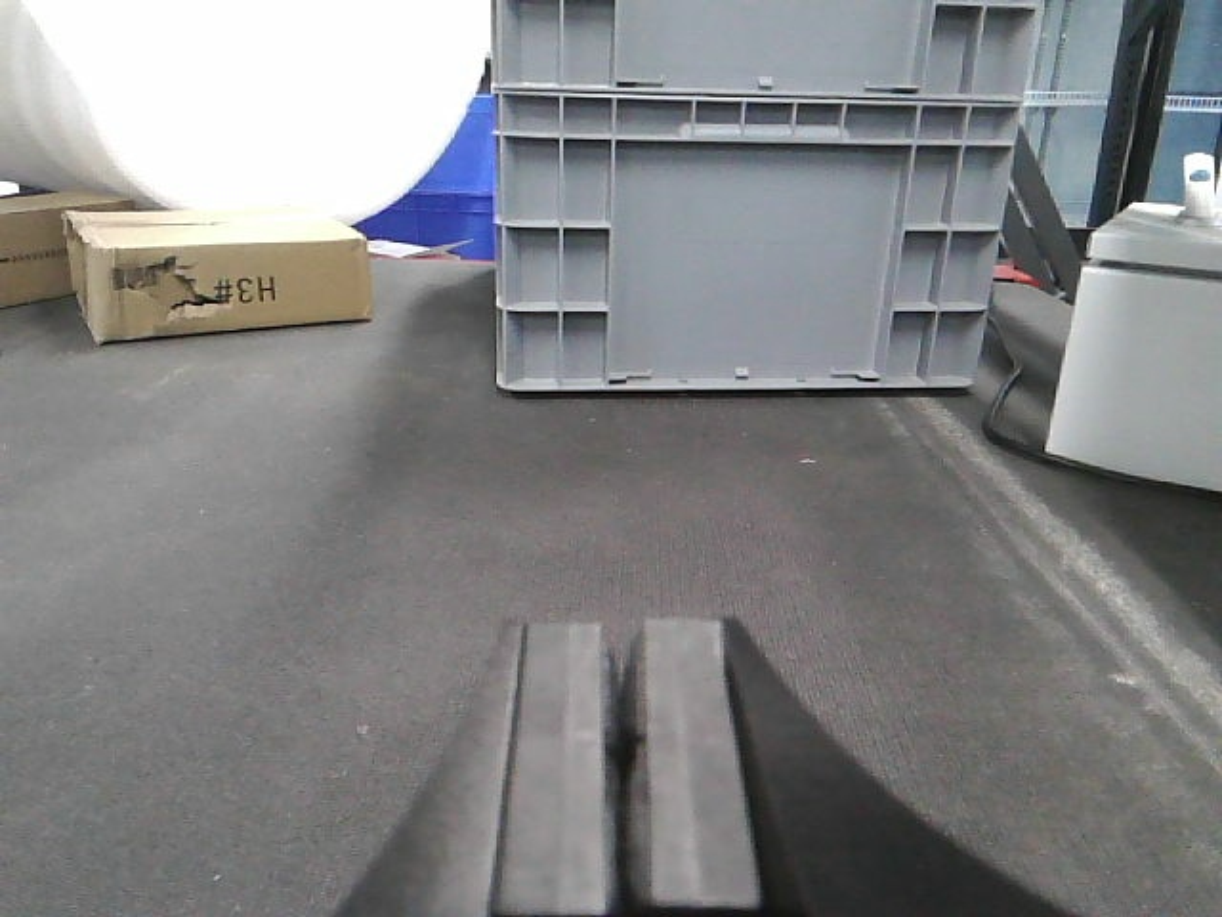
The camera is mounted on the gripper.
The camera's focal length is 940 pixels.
Q1. Hey, how wide's the large grey plastic crate at <755, 191> in millimetres?
A1. 219

Q2. What's the end-to-end length of the large grey plastic crate at <755, 191> in millimetres?
A2. 388

Q3. I'm trying to figure out if the white container at <1146, 344> or the large grey plastic crate at <755, 191> is closer to the camera. Which?
A3. white container

Q4. Between the white container at <1146, 344> and the large grey plastic crate at <755, 191>, what's the distance in millimetres?
A4. 288

